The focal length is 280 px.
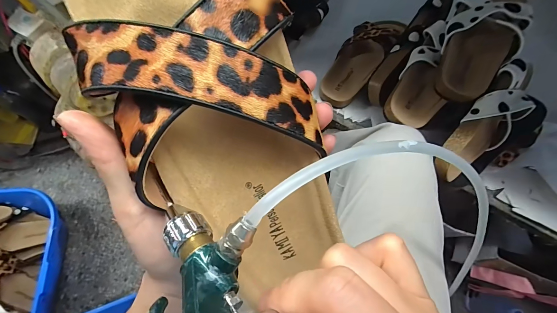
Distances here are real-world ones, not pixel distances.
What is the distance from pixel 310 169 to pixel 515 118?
0.48m

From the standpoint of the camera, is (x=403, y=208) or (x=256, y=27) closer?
(x=256, y=27)

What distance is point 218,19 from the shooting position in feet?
0.41

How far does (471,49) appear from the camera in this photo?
0.43 meters

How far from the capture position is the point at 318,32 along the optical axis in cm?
58.4

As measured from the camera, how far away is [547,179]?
1.508 feet

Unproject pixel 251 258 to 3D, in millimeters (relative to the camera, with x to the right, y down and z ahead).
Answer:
(-17, 63, 169)

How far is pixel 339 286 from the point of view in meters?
0.09

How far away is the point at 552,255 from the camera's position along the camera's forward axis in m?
0.60

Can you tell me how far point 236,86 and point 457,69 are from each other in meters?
0.43

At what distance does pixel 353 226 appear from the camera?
0.38 m

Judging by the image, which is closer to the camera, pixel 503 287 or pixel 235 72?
pixel 235 72

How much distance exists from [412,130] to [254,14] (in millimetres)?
343

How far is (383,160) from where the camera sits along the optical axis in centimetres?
34.6

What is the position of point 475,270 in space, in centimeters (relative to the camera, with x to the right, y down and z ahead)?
(49.2, 28.4, 68.9)

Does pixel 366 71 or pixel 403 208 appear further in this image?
pixel 366 71

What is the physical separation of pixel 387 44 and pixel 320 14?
6.29 inches

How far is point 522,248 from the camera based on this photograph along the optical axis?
674 mm

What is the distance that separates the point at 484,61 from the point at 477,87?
5.3cm

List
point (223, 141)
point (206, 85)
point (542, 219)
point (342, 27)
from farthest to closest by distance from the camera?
point (342, 27)
point (542, 219)
point (223, 141)
point (206, 85)

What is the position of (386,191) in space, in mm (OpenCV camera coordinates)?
(134, 43, 342)

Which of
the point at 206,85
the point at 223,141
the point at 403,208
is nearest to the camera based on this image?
the point at 206,85

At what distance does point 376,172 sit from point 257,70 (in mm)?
272
